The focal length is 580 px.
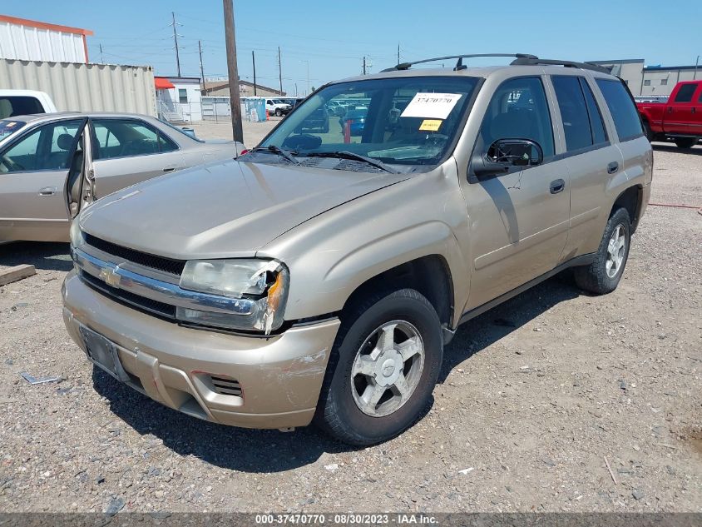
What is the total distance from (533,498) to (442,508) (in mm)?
422

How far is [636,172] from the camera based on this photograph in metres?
4.85

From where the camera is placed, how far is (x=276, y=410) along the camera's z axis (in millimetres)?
2408

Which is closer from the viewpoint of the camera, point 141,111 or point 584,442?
point 584,442

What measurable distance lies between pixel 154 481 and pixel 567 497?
6.17 ft

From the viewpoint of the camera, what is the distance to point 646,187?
516 centimetres

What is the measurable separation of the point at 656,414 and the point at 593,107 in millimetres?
2361

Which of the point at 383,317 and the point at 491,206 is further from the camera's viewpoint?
the point at 491,206

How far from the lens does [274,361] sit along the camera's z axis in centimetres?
229

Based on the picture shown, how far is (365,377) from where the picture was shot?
9.29 feet

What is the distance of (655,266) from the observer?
19.4 ft

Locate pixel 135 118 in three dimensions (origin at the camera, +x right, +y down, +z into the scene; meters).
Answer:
(-2.43, -1.63, 6.52)

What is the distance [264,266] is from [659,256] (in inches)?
213

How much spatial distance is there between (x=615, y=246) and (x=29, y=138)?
5.70m

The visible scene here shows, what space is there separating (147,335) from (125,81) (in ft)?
43.2

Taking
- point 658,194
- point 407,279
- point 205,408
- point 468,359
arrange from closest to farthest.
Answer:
point 205,408 → point 407,279 → point 468,359 → point 658,194

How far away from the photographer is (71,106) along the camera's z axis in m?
13.0

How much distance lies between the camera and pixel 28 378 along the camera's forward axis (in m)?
3.59

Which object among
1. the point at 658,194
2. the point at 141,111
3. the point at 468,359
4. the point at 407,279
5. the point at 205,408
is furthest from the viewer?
the point at 141,111

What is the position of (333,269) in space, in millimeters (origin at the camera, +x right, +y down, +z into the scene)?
(-74, 24, 2394)

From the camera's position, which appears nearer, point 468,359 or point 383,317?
point 383,317

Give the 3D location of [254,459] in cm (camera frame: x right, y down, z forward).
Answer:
(-48, 97, 285)

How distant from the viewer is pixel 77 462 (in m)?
2.80
